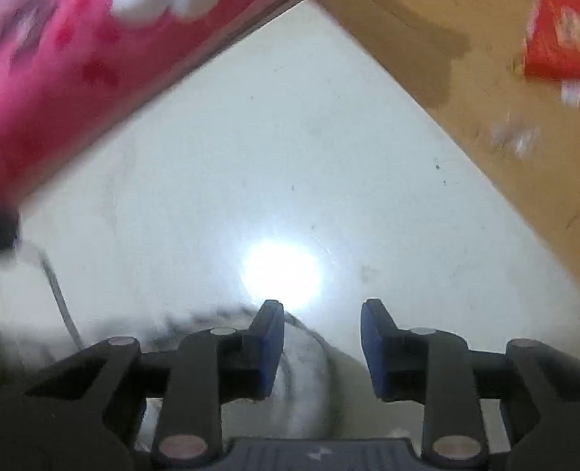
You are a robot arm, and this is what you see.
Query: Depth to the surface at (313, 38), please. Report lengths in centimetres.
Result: 32.2 cm, roughly.
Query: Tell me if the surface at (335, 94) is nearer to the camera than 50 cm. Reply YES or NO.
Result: YES
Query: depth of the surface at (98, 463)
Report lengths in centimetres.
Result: 5.5 cm.
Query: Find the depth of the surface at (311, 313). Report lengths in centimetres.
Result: Somewhere near 24.5 cm.
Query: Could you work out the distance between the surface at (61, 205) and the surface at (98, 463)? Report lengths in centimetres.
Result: ~35.9 cm
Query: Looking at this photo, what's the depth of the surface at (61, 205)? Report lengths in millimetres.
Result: About 366 mm from the camera.
